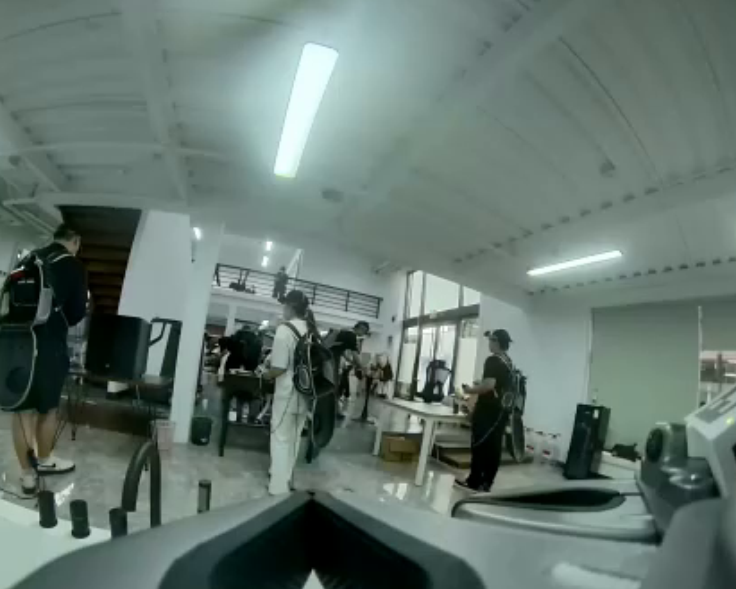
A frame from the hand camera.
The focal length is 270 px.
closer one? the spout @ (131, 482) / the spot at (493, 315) spout @ (131, 482)
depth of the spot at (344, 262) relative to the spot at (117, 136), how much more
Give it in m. 4.21
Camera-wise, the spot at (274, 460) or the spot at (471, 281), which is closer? spot at (274, 460)
